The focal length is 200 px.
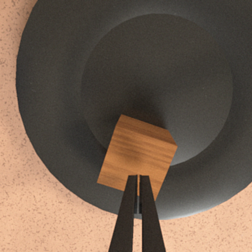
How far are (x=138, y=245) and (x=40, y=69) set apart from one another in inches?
7.66

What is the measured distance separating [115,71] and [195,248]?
0.646 feet

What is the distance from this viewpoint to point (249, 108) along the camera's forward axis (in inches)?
6.38

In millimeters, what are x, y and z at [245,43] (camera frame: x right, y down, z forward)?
(94, -65, 150)

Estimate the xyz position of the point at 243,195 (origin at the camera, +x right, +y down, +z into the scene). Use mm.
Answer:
(116, 68, 190)

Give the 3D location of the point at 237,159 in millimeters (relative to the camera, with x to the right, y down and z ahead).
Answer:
(99, 30, 170)

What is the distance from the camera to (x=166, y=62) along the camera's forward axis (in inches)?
6.41

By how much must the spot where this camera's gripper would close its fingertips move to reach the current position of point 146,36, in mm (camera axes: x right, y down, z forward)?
(9, -106, 31)

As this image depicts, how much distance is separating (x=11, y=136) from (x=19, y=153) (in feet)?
0.06

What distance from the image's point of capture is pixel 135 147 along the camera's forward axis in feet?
0.44

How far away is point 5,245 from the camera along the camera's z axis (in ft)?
0.71

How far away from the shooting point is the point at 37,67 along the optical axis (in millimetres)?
162

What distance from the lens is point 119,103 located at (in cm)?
17.3

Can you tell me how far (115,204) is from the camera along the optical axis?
18.4 cm

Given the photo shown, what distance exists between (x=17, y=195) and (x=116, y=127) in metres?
0.14

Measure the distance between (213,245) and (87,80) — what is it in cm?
20.8

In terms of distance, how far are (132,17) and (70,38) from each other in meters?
0.05

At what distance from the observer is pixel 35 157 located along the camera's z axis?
0.19 metres

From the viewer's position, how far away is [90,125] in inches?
7.04
